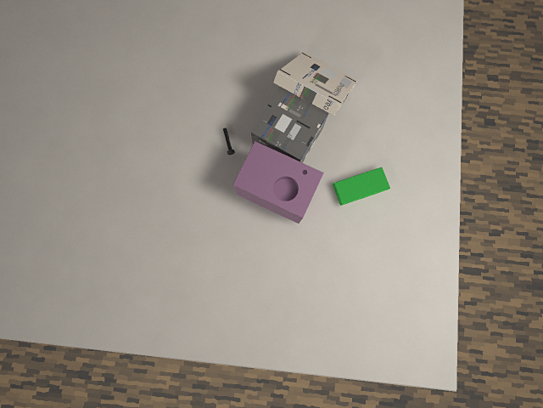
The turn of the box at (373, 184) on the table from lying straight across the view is 19°.
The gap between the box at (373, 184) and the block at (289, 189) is 2 cm.
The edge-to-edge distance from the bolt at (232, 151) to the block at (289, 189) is 3 cm.
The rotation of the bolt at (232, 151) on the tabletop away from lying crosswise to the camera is 75°.
